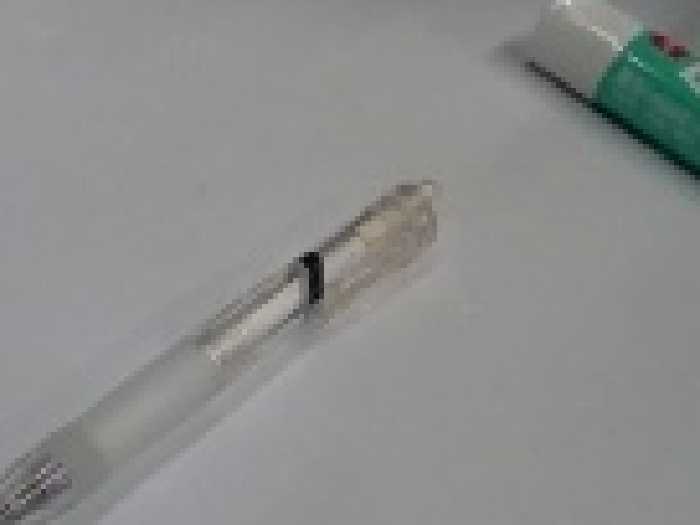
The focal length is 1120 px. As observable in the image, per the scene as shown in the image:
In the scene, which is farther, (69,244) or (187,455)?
(69,244)

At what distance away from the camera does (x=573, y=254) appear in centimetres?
29.2

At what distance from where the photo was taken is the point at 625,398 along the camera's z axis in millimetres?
256

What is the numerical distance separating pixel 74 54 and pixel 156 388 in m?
0.116

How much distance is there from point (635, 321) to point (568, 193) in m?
0.048

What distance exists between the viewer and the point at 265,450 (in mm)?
204

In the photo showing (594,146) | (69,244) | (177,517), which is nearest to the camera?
(177,517)

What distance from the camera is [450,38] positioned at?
36.2 centimetres

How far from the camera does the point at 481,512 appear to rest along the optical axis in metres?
0.214

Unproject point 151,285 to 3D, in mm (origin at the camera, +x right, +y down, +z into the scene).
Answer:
(-40, 5, 225)

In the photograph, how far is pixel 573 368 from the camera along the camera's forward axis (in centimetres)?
25.7

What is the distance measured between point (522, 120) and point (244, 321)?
0.490ft

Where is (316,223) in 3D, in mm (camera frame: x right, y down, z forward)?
(-9, -9, 262)

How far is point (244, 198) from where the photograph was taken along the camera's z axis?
26.0 cm

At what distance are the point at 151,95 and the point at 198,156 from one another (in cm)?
2.5

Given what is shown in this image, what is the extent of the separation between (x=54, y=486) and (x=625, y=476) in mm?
118

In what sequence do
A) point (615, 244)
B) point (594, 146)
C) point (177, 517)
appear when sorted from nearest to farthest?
1. point (177, 517)
2. point (615, 244)
3. point (594, 146)

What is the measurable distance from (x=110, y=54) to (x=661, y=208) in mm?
154

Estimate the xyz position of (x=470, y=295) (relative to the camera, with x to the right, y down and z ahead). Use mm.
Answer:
(26, 8, 264)

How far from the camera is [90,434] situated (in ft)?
0.601

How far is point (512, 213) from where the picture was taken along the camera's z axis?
297 millimetres
